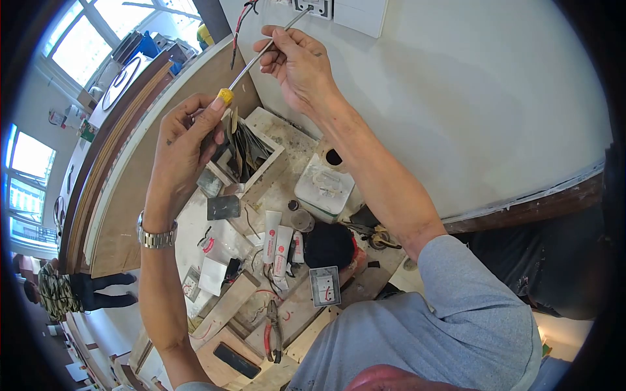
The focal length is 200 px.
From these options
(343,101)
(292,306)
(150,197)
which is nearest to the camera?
(150,197)

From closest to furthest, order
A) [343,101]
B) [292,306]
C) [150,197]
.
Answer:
[150,197] < [343,101] < [292,306]

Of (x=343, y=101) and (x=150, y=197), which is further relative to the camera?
(x=343, y=101)

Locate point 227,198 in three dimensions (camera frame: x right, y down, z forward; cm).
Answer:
(-29.3, 1.7, 63.2)

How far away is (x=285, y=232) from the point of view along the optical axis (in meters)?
0.608

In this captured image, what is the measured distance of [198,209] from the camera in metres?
0.614

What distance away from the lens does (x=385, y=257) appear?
1.934ft

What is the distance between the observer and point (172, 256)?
21.7cm

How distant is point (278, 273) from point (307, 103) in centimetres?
50.2

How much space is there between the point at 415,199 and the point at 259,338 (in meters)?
0.601

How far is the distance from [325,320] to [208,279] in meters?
0.389

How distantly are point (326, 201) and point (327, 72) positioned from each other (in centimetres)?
25.1

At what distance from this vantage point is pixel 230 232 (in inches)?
23.30

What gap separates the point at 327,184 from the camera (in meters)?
0.413

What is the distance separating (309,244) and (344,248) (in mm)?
108

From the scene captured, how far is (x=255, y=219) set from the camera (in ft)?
2.115

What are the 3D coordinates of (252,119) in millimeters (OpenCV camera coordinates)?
(-245, -295, 731)

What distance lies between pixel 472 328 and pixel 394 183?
222mm

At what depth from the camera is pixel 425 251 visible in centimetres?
24.8

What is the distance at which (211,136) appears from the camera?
22.8 centimetres

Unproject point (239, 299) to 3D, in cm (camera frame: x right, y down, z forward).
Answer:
(-23.4, 33.1, 53.3)

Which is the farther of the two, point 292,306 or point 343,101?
point 292,306
